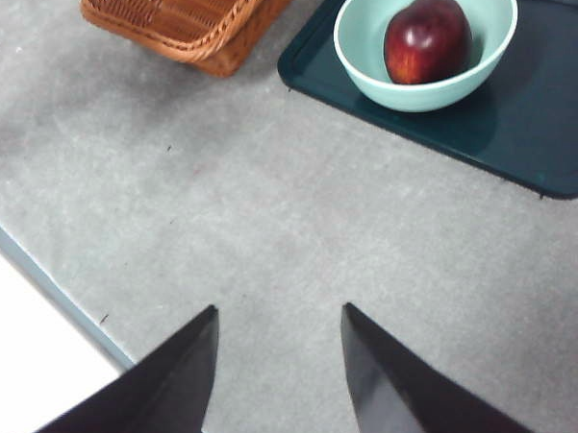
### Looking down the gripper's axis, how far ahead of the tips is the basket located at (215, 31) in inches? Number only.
11.0

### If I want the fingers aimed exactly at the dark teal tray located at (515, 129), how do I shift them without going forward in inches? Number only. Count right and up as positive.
(6.6, 0.7)

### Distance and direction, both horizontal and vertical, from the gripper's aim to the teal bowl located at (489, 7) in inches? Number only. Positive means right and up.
(5.9, 3.9)

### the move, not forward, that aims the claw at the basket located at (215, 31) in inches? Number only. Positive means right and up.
(-2.0, 3.3)

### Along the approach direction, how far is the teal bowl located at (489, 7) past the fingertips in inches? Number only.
9.4

